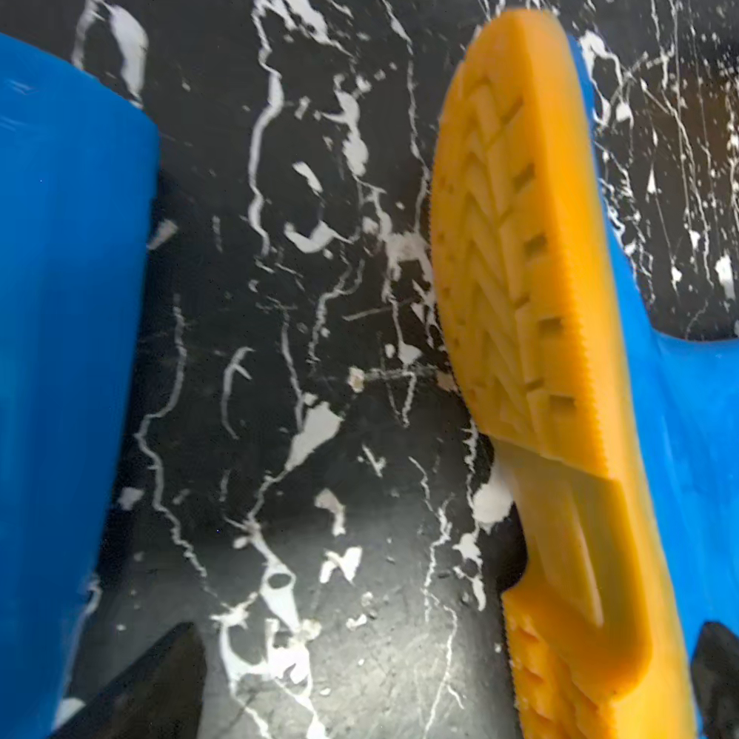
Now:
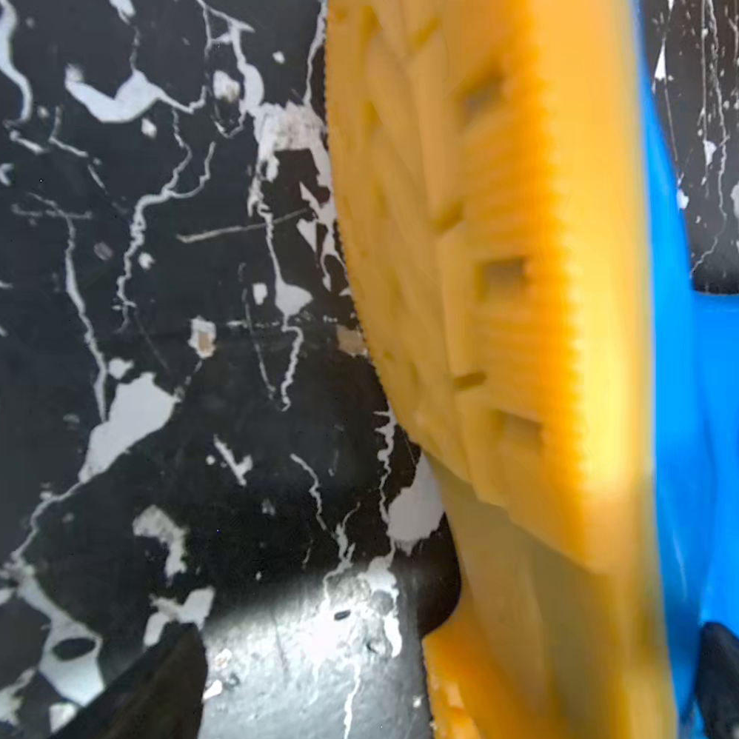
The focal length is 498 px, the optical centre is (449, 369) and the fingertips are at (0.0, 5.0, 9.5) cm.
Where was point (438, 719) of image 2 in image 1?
[515, 654]
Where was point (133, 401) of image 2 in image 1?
[316, 420]
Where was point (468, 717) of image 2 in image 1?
[538, 639]
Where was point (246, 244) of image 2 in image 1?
[382, 320]
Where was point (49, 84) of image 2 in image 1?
[277, 234]
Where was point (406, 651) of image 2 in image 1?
[488, 607]
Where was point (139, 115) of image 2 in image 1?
[323, 247]
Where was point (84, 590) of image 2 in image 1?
[286, 542]
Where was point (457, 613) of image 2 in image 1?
[525, 576]
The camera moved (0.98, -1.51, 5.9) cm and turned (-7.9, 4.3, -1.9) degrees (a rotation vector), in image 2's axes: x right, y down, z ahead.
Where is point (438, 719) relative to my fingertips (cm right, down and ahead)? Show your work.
Same point in image 1: (515, 654)
Lens distortion: small
Without the rotation = (515, 654) rotated by (7.9, -4.3, 1.9) degrees = (466, 569)
Parallax in y = 569 − 719 = -150 px
Pixels from centre = 569 − 369 = 200 px
Depth = (focal length × move down − pixels from centre × move ahead) ÷ parallax = (498 × (-1.51) − 200 × 5.9) ÷ (-150) = (-751.98 − 1180) ÷ (-150) = -1931.98 ÷ (-150) = 12.9 cm
Right of the camera ≈ -0.3 cm
Down from the camera ≈ 8.5 cm
From the fingertips = (right, down, depth) − fingertips = (-0.3, 8.5, 12.9) − (0.0, 5.0, 9.5) = (-0.3, 3.5, 3.4) cm
Would the fingertips close on that exact spot? no
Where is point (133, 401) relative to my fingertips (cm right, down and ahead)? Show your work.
Same point in image 1: (316, 420)
Lens distortion: small
Without the rotation = (316, 420) rotated by (7.9, -4.3, 1.9) degrees = (275, 346)
Parallax in x = 275 − 133 = 142 px
Pixels from centre = 275 − 449 = -174 px
Depth = (focal length × move right − pixels from centre × move ahead) ÷ parallax = (498 × 0.98 − (-174) × 5.9) ÷ 142 = (488.04 − (-1026.6)) ÷ 142 = 1514.64 ÷ 142 = 10.7 cm
Right of the camera = (x − centre x) × depth ÷ focal length = (133 − 449) × 10.7 ÷ 498 = -6.8 cm
Down from the camera = (y − centre y) × depth ÷ focal length = (401 − 369) × 10.7 ÷ 498 = 0.7 cm
From the fingertips = (right, down, depth) − fingertips = (-6.8, 0.7, 10.7) − (0.0, 5.0, 9.5) = (-6.8, -4.3, 1.2) cm
Would the fingertips close on that exact spot? no
